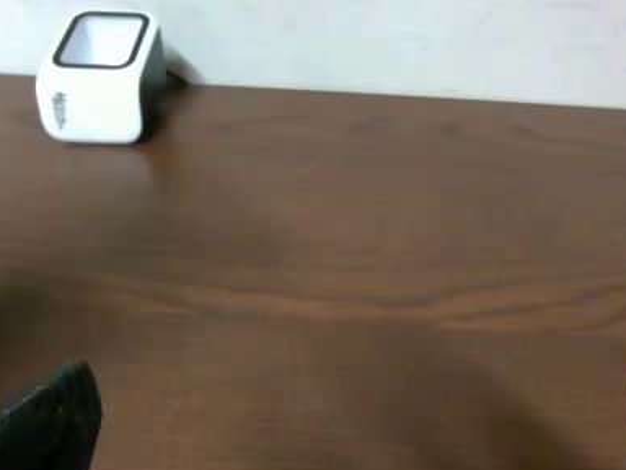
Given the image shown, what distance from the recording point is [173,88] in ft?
1.895

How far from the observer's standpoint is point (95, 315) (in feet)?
1.055

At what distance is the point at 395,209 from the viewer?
400 millimetres

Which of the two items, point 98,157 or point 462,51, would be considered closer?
point 98,157

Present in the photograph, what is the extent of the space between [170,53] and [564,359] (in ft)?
1.603

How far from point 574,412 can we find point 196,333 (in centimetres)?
20.7

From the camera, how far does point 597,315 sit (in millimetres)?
311

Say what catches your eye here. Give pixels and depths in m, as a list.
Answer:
- scanner (101,75): 0.447 m

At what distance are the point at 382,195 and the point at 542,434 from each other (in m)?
0.216

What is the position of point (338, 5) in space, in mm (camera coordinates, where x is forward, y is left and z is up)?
(521, -26, 231)

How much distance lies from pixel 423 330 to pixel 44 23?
517 mm

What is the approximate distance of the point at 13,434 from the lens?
76 mm

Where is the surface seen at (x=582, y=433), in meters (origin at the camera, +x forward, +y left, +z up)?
(0.252, -0.132, -0.097)

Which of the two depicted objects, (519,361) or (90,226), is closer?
(519,361)

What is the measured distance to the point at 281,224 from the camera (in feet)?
1.276

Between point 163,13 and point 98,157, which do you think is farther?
point 163,13

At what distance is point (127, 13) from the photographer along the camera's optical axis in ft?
1.636

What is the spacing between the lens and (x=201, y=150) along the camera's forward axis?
1.558ft
